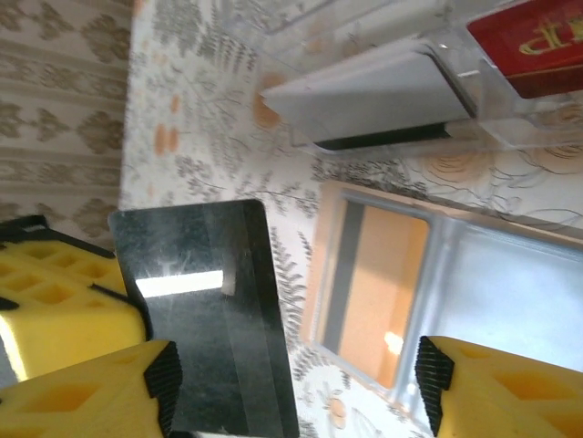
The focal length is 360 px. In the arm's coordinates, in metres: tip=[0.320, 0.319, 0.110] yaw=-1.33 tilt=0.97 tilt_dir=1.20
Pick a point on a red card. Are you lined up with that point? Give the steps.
Red card: pixel (533, 36)
Spot straight below the gripper: (455, 308)
Error right in the picture ≈ 0.044 m
Error up in the picture ≈ 0.085 m
Picture right, in the arm's axes = (cos(yaw), sin(yaw)) = (cos(-1.33), sin(-1.33)) = (0.238, -0.971)
Picture up, in the arm's axes = (-sin(yaw), cos(yaw)) = (0.971, 0.238)
Move = error right × picture right + error up × picture up = 0.044 × (0.238, -0.971) + 0.085 × (0.971, 0.238) = (0.093, -0.022) m
New position = tip + move = (0.320, 0.319) + (0.093, -0.022) = (0.413, 0.297) m
Distance to move = √(0.093² + (-0.022)²) = 0.096 m
Lined up (within 0.02 m)? 0.096 ≥ 0.02, so no
